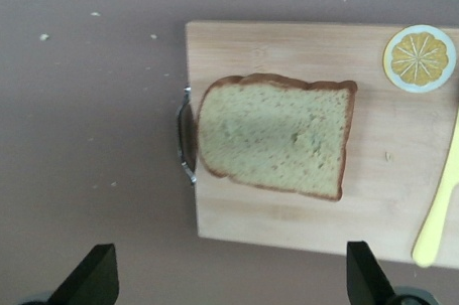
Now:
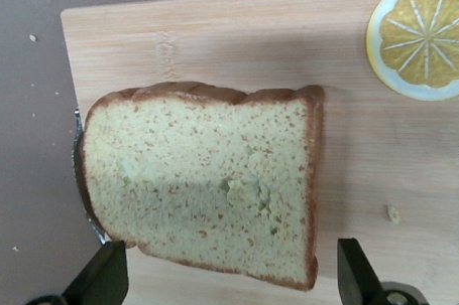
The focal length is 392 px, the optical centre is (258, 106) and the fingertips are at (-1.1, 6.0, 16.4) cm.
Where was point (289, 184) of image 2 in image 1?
[333, 137]
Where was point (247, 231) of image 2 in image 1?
[303, 165]
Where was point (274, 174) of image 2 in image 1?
[325, 131]
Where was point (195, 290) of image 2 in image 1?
[257, 207]
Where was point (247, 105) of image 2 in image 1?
[314, 90]
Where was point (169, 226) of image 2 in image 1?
[252, 163]
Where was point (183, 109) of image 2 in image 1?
[272, 91]
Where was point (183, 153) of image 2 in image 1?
[268, 117]
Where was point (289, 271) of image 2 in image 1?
[326, 190]
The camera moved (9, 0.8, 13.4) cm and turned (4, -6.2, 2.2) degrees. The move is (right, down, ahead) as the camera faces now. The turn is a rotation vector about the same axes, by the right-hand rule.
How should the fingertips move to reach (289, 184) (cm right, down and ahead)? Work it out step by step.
Match in image 1: (333, 137)
Lens distortion: small
Without the rotation = (333, 137) rotated by (-4, 6.2, -2.2) degrees = (381, 162)
Shift in x = 381 - 289 = 92 px
Pixels from centre = 381 - 258 = 123 px
Depth = (focal length * move right - pixels from centre * move ahead) / shift = (392 * 9 - 123 * 13.4) / 92 = (3528 - 1648.2) / 92 = 1879.8 / 92 = 20.4 cm
Right of the camera = (x - centre x) * depth / focal length = (289 - 258) * 20.4 / 392 = 1.6 cm
Down from the camera = (y - centre y) * depth / focal length = (184 - 106) * 20.4 / 392 = 4.1 cm
Offset = (right, down, depth) - fingertips = (1.6, 4.1, 20.4) - (-1.1, 6.0, 16.4) = (2.7, -1.9, 4.0) cm
Is that point where the fingertips would close? no
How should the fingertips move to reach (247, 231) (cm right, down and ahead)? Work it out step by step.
Match in image 1: (303, 165)
Lens distortion: small
Without the rotation = (303, 165) rotated by (-4, 6.2, -2.2) degrees = (350, 192)
Shift in x = 350 - 247 = 103 px
Pixels from centre = 350 - 258 = 92 px
Depth = (focal length * move right - pixels from centre * move ahead) / shift = (392 * 9 - 92 * 13.4) / 103 = (3528 - 1232.8) / 103 = 2295.2 / 103 = 22.3 cm
Right of the camera = (x - centre x) * depth / focal length = (247 - 258) * 22.3 / 392 = -0.6 cm
Down from the camera = (y - centre y) * depth / focal length = (231 - 106) * 22.3 / 392 = 7.1 cm
Offset = (right, down, depth) - fingertips = (-0.6, 7.1, 22.3) - (-1.1, 6.0, 16.4) = (0.5, 1.1, 5.9) cm
Is that point where the fingertips would close? no
